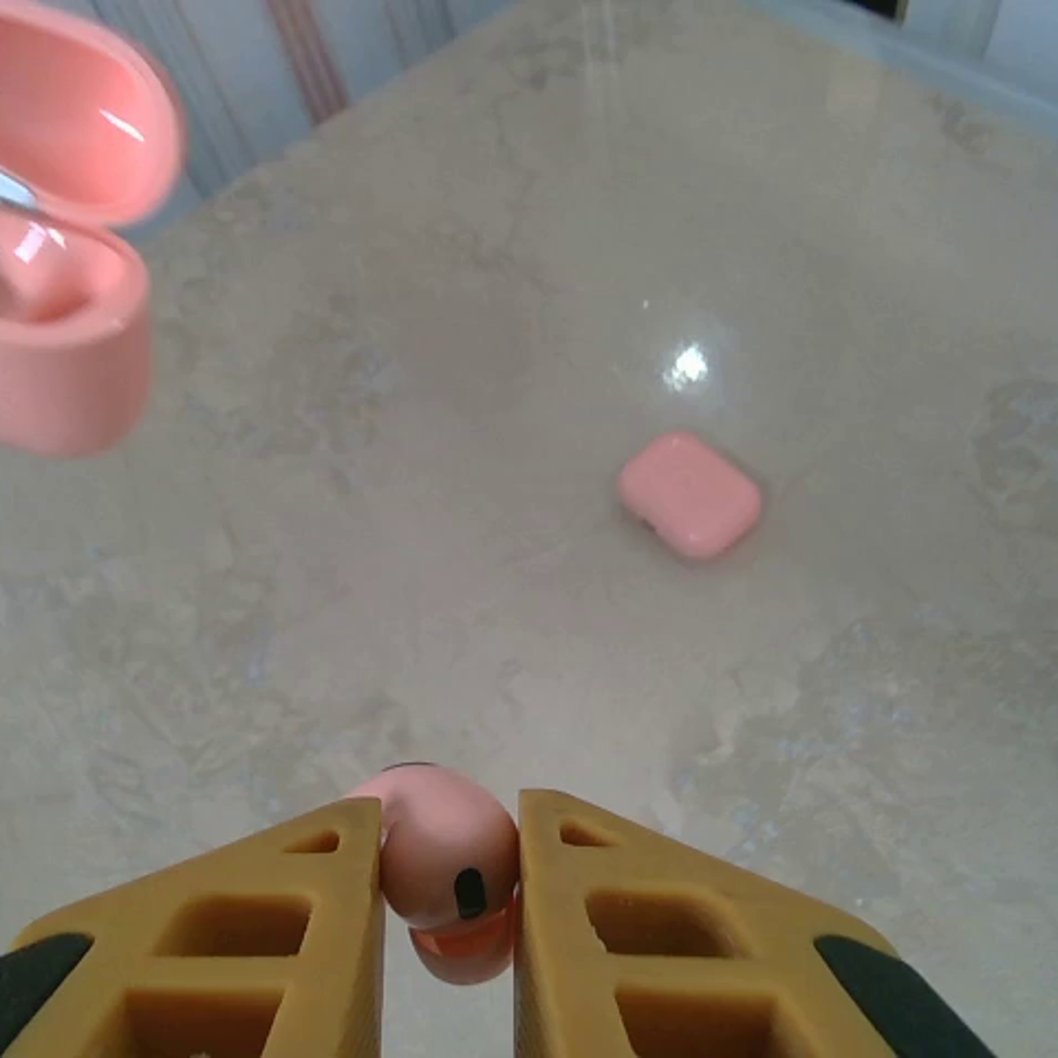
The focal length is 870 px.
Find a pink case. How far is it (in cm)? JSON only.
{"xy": [679, 483], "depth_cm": 38.1}
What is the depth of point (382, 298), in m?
0.511
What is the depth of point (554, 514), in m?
0.410
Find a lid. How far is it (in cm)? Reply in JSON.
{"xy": [18, 82], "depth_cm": 9.9}
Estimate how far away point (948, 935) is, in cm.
29.1
